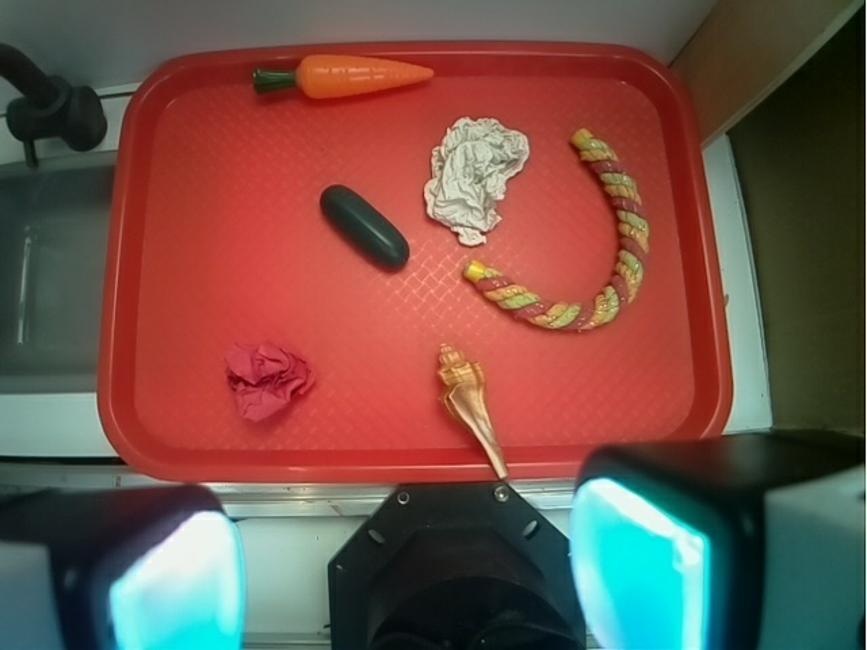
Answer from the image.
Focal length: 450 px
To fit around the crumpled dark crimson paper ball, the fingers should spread 4.7cm.
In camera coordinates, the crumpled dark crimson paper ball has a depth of 25.5cm.
